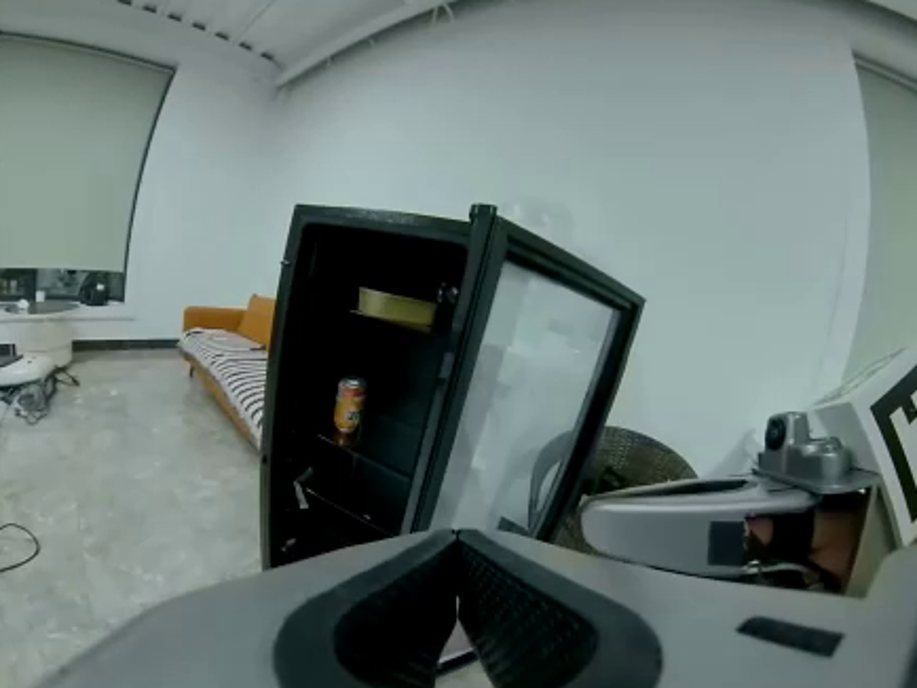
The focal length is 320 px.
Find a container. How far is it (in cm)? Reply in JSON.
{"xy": [398, 307], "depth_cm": 59.2}
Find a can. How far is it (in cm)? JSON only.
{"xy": [349, 406], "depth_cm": 66.7}
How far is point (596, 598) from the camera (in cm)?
5.8
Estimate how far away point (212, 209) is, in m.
2.161
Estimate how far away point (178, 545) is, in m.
0.783
